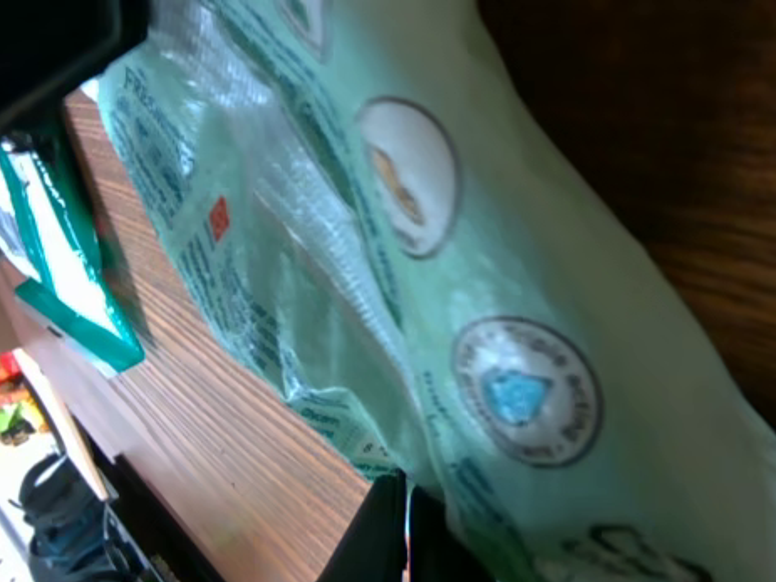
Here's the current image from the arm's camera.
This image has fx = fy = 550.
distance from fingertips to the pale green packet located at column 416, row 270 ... 5.2 centimetres.
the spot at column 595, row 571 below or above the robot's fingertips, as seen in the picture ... Below.
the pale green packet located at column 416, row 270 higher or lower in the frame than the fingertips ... Higher.
